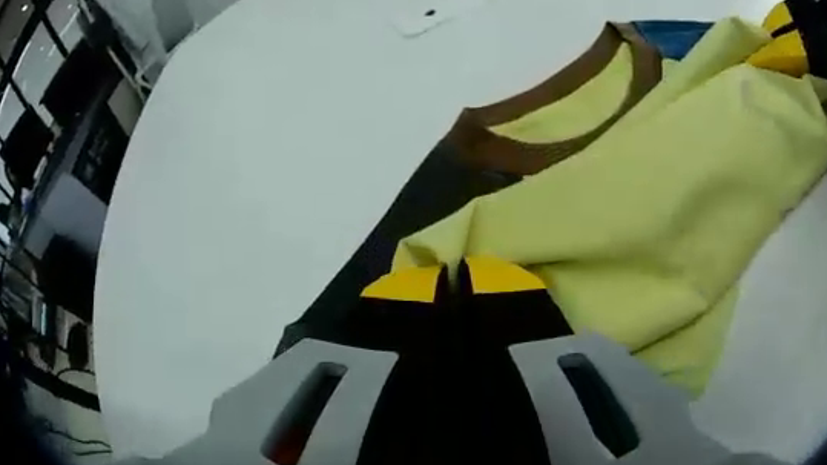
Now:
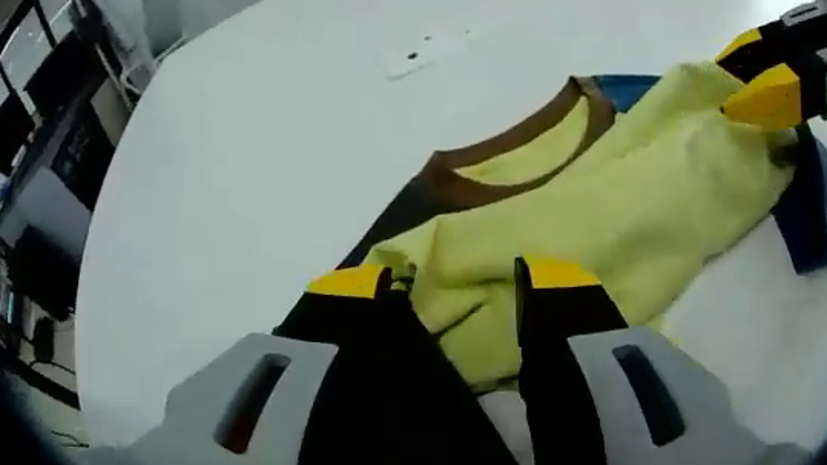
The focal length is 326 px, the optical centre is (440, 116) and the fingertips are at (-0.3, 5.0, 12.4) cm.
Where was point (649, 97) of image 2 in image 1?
[701, 48]
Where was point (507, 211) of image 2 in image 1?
[554, 180]
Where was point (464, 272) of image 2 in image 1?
[511, 253]
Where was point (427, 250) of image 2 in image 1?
[461, 242]
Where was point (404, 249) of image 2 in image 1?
[431, 245]
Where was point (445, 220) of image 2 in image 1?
[483, 202]
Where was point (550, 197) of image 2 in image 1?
[600, 161]
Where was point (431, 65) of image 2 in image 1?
[450, 21]
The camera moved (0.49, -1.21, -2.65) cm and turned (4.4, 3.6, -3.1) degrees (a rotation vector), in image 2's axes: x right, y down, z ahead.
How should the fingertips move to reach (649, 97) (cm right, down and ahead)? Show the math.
Same point in image 1: (701, 48)
Lens distortion: too large to triangulate
Depth ~ 17.8 cm
Right of the camera ~ 13.5 cm
Down from the camera ~ -1.2 cm
Offset = (right, down, depth) - fingertips = (13.5, -1.2, 17.8) - (-0.3, 5.0, 12.4) = (13.8, -6.2, 5.4) cm
If I closed now, would that point be between the fingertips? no
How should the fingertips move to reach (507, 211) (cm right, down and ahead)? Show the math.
Same point in image 1: (554, 180)
Lens distortion: too large to triangulate
Depth ~ 14.4 cm
Right of the camera ~ 3.1 cm
Down from the camera ~ 4.4 cm
Offset = (right, down, depth) - fingertips = (3.1, 4.4, 14.4) - (-0.3, 5.0, 12.4) = (3.4, -0.6, 2.0) cm
If I closed now, would that point be between the fingertips? no
